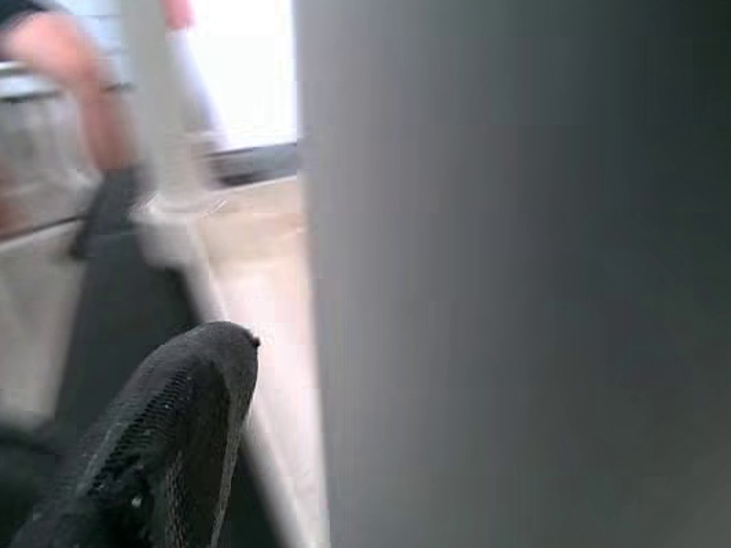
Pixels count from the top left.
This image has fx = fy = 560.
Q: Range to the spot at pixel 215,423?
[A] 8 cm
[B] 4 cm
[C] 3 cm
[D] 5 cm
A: [A] 8 cm
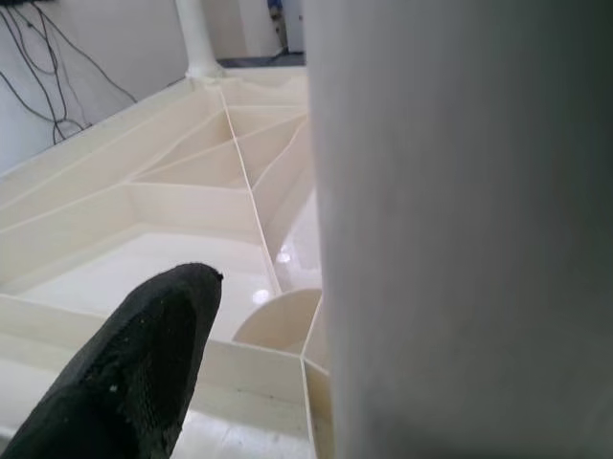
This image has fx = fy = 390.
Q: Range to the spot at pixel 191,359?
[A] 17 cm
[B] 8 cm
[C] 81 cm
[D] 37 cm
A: [B] 8 cm
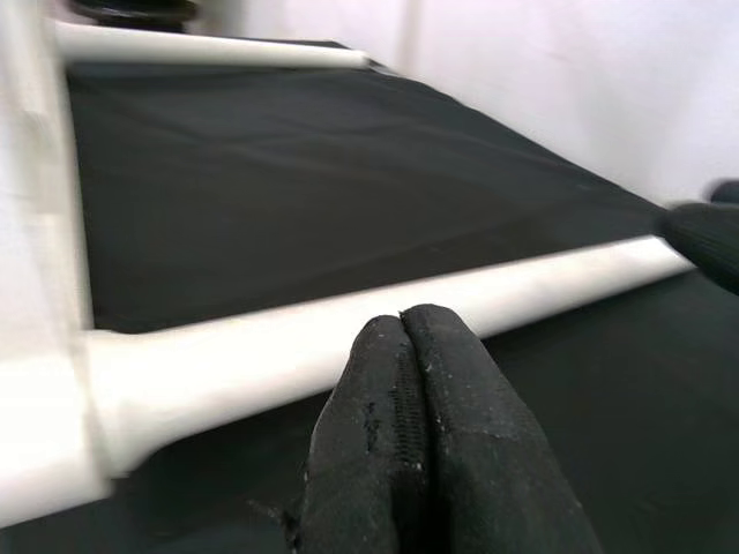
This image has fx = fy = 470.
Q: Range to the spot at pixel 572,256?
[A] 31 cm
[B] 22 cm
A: [A] 31 cm
